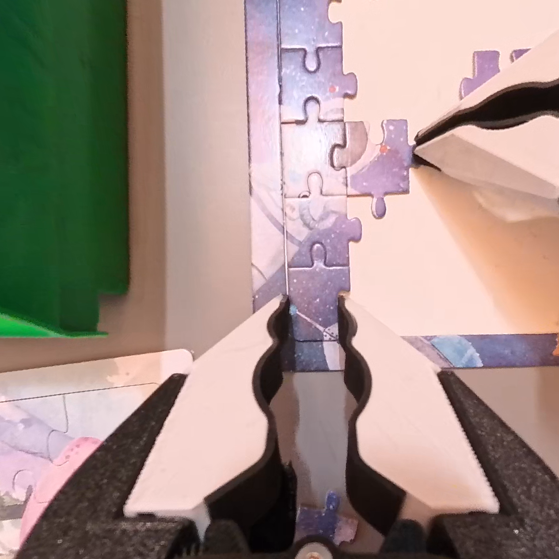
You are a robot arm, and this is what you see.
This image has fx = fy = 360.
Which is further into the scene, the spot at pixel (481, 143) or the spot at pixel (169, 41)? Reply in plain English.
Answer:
The spot at pixel (169, 41) is the farther one.
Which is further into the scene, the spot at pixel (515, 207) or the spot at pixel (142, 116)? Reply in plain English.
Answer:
The spot at pixel (142, 116) is the farther one.
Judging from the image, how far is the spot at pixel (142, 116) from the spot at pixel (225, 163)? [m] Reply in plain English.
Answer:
About 0.042 metres, straight-line.
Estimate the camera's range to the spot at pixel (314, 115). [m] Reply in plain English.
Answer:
The camera is 0.168 metres from the spot at pixel (314, 115).
